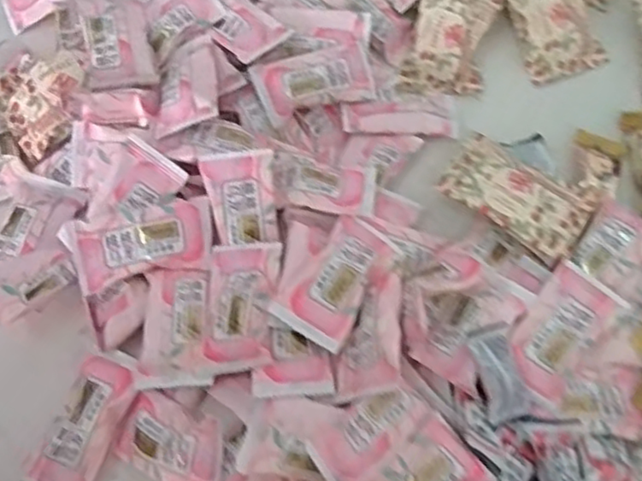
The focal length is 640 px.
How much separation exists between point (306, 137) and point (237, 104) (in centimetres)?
4.8

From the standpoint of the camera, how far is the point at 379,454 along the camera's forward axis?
0.299m

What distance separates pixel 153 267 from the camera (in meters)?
0.348

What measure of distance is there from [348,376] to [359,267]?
55 mm

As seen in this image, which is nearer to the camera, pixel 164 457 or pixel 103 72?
pixel 164 457

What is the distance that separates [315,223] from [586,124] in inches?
7.86

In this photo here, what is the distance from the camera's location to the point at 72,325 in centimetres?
35.9

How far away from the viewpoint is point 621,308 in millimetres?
339

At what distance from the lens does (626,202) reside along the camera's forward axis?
15.28 inches

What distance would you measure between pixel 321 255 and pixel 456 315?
77 millimetres

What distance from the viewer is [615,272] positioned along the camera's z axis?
1.152 feet

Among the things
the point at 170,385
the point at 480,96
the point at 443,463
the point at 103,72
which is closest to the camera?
the point at 443,463

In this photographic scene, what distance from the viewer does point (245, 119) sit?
0.391 metres

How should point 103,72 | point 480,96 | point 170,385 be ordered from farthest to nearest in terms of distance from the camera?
1. point 480,96
2. point 103,72
3. point 170,385

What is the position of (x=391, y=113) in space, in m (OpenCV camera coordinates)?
(0.044, -0.080, 0.399)

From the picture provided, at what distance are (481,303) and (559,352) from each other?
0.045 meters

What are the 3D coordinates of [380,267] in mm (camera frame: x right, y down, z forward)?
(32, 15, 343)

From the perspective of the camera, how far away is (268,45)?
15.49 inches

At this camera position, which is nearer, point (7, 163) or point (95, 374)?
point (95, 374)

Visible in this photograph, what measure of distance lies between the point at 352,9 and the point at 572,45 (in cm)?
15.0

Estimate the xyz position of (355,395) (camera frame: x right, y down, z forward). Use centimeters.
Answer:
(1.7, 7.5, 31.2)

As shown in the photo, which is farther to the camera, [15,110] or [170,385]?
[15,110]

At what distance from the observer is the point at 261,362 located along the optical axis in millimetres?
317
